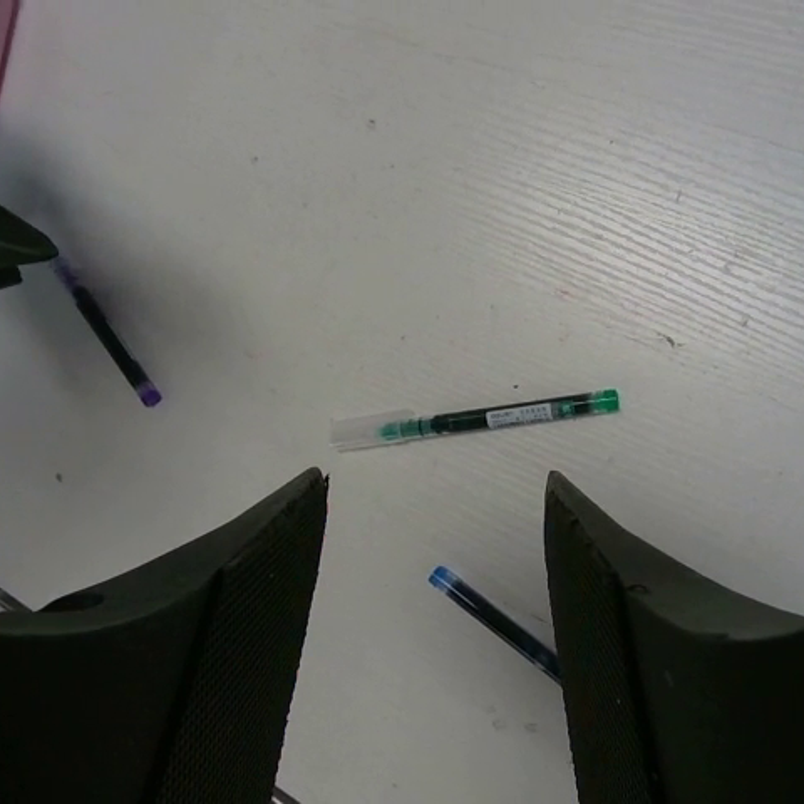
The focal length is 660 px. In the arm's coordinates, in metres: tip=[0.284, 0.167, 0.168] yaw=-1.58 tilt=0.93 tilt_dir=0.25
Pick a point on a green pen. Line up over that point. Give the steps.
Green pen: pixel (486, 417)
Spot straight below the gripper: (561, 450)
Gap right in the image ≈ -0.033 m
Gap up in the image ≈ 0.014 m
Image right, in the arm's axes = (cos(yaw), sin(yaw)) = (cos(-1.58), sin(-1.58)) = (-0.009, -1.000)
Image up, in the arm's axes = (-sin(yaw), cos(yaw)) = (1.000, -0.009)
Move = gap right × image right + gap up × image up = -0.033 × (-0.009, -1.000) + 0.014 × (1.000, -0.009) = (0.014, 0.033) m
New position = tip + move = (0.284, 0.167) + (0.014, 0.033) = (0.298, 0.200) m
Distance to move = √(0.014² + 0.033²) = 0.036 m
Lined up to begin with (within 0.02 m)? 0.036 ≥ 0.02, so no
